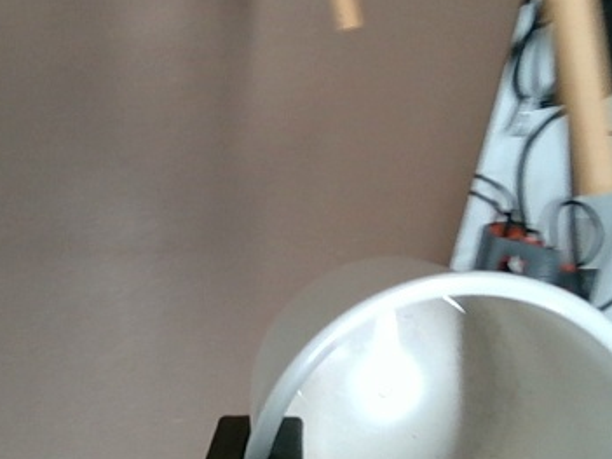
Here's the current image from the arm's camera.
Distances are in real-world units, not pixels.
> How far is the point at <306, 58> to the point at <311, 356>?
Best guess: 36.2 cm.
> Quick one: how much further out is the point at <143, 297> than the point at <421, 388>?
The point at <143, 297> sits 30.0 cm further back.
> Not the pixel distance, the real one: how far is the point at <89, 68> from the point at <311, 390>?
I get 29.4 cm.
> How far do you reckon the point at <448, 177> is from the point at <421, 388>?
~35.4 cm
